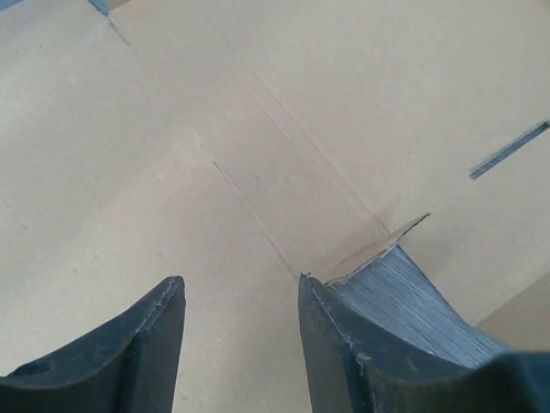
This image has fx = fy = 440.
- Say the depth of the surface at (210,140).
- 28.8 cm
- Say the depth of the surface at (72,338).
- 24.4 cm
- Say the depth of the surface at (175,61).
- 31.3 cm
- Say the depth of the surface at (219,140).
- 28.8 cm
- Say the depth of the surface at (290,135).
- 28.7 cm
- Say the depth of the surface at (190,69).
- 31.0 cm
